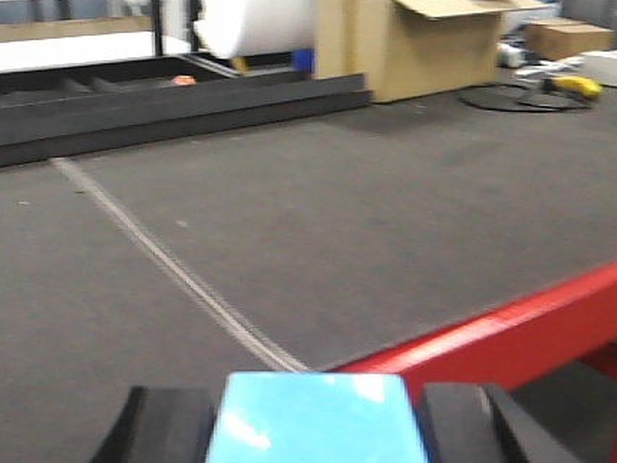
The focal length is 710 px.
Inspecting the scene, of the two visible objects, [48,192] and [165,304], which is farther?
[48,192]

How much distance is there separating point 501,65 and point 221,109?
93.5 cm

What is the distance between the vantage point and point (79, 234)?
101.7cm

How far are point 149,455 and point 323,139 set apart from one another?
53.00 inches

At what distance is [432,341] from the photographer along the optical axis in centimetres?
75.6

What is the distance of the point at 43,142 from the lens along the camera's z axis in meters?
1.310

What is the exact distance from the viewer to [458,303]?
83.1cm

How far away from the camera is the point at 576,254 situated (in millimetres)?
938

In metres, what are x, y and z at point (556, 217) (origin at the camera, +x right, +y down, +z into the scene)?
(0.364, -0.021, 1.049)

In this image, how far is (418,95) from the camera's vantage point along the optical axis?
1.706m

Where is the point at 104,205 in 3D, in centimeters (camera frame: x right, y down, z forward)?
(-32.1, -4.1, 112.3)

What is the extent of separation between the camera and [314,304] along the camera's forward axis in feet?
2.728

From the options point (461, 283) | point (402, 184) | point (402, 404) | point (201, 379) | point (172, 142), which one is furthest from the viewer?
point (172, 142)

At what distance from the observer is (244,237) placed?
1.001 m

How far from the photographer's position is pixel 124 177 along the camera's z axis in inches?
48.98

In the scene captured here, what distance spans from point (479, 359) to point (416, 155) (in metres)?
0.627

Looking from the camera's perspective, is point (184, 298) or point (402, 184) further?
point (402, 184)

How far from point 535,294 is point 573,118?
83.0cm

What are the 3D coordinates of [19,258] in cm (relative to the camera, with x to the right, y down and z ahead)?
(-38.3, 3.6, 94.7)

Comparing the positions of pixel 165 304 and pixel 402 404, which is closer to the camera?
pixel 402 404

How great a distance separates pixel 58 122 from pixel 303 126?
49.4 cm

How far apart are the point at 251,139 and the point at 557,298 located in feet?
2.551

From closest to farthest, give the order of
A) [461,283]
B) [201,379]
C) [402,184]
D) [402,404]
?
[402,404]
[201,379]
[461,283]
[402,184]
